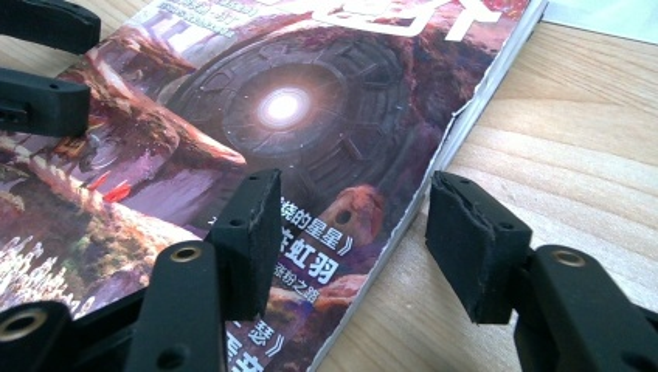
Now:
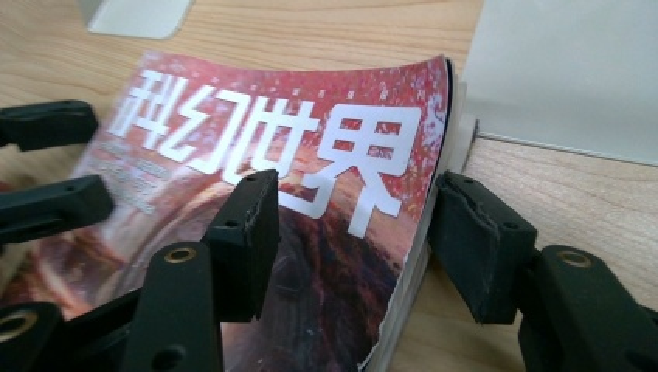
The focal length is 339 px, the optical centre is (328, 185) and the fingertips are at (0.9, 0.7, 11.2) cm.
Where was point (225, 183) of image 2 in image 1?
[316, 21]
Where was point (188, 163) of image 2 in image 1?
[276, 6]
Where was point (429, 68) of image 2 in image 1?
out of view
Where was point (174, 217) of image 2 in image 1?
[255, 41]
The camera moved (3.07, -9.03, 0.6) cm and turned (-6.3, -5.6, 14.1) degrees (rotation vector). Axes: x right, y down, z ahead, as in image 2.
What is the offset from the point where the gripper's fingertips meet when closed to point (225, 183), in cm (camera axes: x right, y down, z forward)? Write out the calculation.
Match in image 1: (316, 21)
Lens distortion: small
Without the rotation = (316, 21) rotated by (6.3, 5.6, -14.1) degrees = (302, -22)
Disparity in y = -22 − 183 = -205 px
Pixels from centre = -22 − 185 = -207 px
Depth = (focal length × move down − pixels from centre × move ahead) ÷ disparity = (339 × (-9.03) − (-207) × 0.6) ÷ (-205) = (-3061.17 − (-124.2)) ÷ (-205) = -2936.97 ÷ (-205) = 14.3 cm
Right of the camera = (x − centre x) × depth ÷ focal length = (225 − 328) × 14.3 ÷ 339 = -4.3 cm
Down from the camera = (y − centre y) × depth ÷ focal length = (183 − 185) × 14.3 ÷ 339 = -0.1 cm
Offset = (right, down, depth) − fingertips = (-4.3, -0.1, 14.3) − (0.9, 0.7, 11.2) = (-5.2, -0.8, 3.1) cm
If I closed now, would that point be between the fingertips? no
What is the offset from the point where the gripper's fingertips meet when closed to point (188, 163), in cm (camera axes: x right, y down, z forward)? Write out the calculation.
Match in image 1: (276, 6)
Lens distortion: small
Without the rotation = (276, 6) rotated by (6.3, 5.6, -14.1) degrees = (258, -25)
Disparity in y = -25 − 163 = -188 px
Pixels from centre = -25 − 185 = -210 px
Depth = (focal length × move down − pixels from centre × move ahead) ÷ disparity = (339 × (-9.03) − (-210) × 0.6) ÷ (-188) = (-3061.17 − (-126)) ÷ (-188) = -2935.17 ÷ (-188) = 15.6 cm
Right of the camera = (x − centre x) × depth ÷ focal length = (188 − 328) × 15.6 ÷ 339 = -6.4 cm
Down from the camera = (y − centre y) × depth ÷ focal length = (163 − 185) × 15.6 ÷ 339 = -1.0 cm
Offset = (right, down, depth) − fingertips = (-6.4, -1.0, 15.6) − (0.9, 0.7, 11.2) = (-7.3, -1.7, 4.4) cm
If I closed now, would that point be between the fingertips? no
